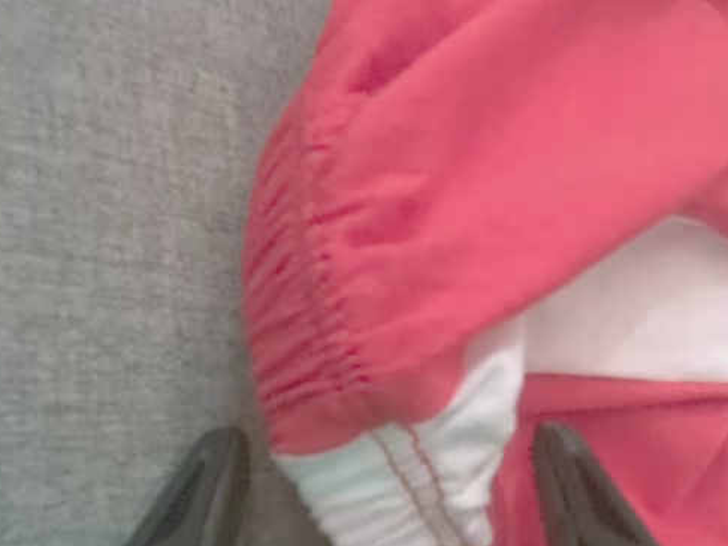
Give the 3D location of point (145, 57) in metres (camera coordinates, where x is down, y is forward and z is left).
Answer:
(-0.031, 0.112, 0.031)

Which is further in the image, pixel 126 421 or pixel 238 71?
pixel 238 71

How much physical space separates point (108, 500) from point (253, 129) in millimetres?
62

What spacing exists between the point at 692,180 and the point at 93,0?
0.293ft

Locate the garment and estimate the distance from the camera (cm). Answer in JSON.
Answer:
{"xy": [564, 72], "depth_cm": 11.7}

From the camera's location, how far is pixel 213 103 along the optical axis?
11.7cm

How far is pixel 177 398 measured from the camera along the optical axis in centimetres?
9.7

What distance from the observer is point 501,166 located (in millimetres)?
103

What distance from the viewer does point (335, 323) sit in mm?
84

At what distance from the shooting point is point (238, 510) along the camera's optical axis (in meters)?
0.092

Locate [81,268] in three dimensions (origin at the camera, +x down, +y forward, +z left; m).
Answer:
(0.000, 0.094, 0.036)

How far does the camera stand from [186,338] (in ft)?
0.332

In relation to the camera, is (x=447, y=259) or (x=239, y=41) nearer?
(x=447, y=259)

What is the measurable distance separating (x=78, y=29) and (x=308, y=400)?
6.1cm

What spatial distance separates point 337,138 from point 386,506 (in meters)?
0.046

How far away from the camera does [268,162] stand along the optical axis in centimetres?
10.2

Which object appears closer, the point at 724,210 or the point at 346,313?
the point at 346,313

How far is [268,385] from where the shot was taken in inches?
3.56
